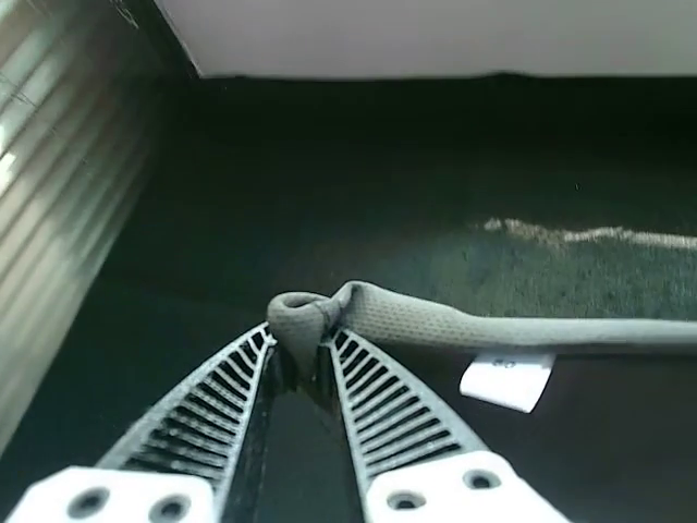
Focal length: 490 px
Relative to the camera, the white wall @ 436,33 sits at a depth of 53 cm.
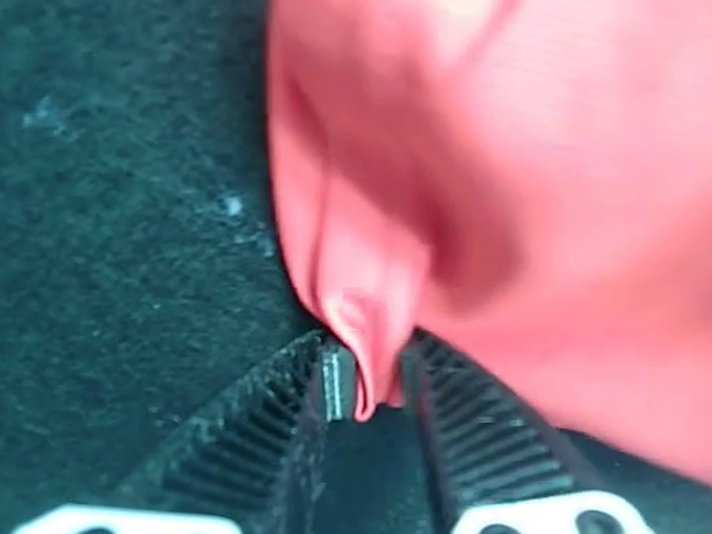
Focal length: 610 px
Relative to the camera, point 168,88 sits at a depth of 12 cm.
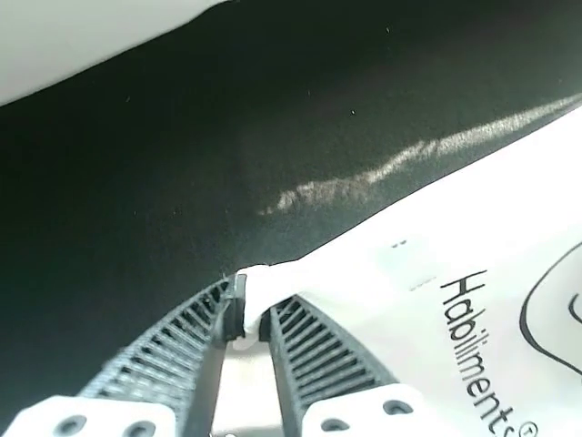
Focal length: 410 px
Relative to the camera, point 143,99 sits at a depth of 33 cm.
